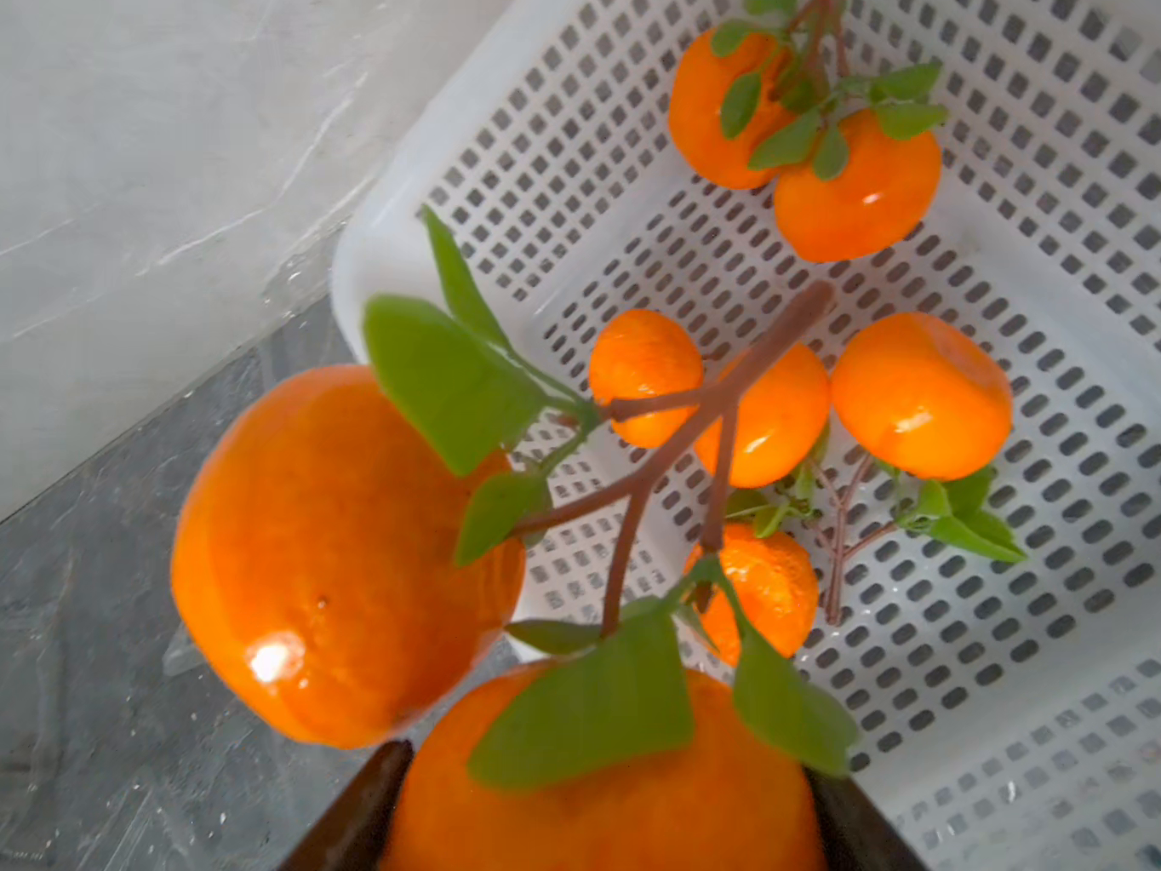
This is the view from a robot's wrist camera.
What width must the gripper clear to close on the orange at (334, 616) in centimeters?
approx. 5.0 centimetres
Between the white basket and the orange at (334, 616), which is nearer the lens?
the orange
